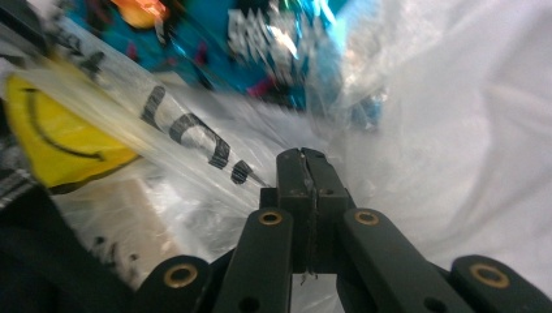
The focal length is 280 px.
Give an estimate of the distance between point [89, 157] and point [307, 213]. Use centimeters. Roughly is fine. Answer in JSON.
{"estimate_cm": 13}
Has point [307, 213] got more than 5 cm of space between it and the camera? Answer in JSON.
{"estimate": true}
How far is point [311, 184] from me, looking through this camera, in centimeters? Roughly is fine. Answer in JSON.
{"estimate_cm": 9}
